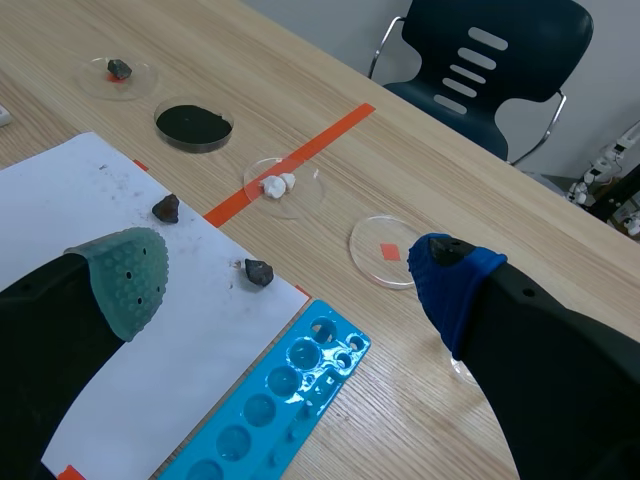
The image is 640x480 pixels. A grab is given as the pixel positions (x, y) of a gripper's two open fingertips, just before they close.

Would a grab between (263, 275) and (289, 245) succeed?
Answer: No

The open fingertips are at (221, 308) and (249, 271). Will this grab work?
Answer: No

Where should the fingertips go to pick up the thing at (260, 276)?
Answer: [[250, 294], [265, 259]]

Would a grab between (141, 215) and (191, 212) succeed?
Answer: Yes

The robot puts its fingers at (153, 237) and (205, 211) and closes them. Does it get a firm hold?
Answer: No

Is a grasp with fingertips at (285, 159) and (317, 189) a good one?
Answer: No

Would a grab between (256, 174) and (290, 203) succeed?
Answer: Yes

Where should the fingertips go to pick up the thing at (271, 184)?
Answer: [[259, 169], [290, 209]]

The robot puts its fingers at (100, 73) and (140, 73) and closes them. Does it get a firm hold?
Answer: Yes

